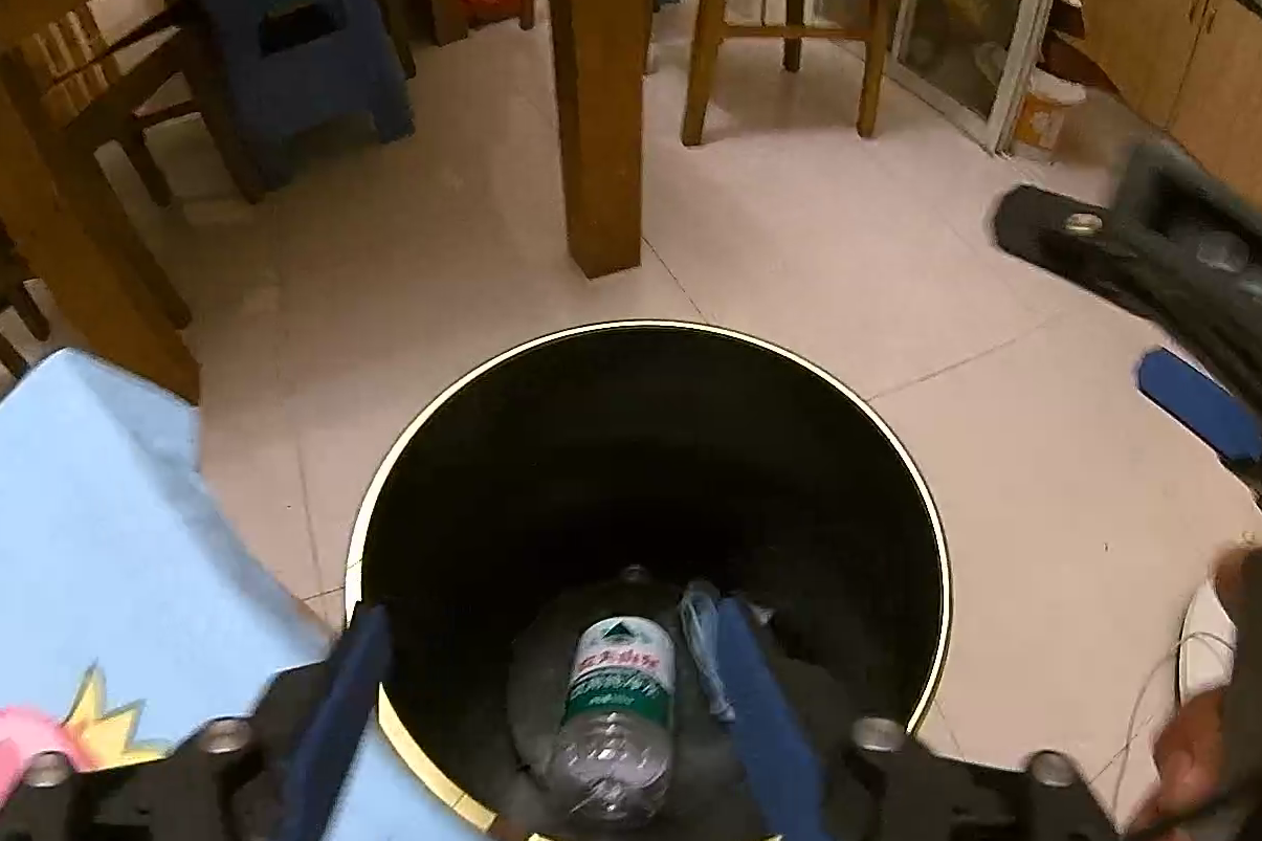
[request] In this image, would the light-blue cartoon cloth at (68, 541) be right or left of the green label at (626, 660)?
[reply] left
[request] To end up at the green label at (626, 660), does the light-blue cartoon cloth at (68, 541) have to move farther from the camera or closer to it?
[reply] farther
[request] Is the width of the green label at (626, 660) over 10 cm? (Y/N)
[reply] N
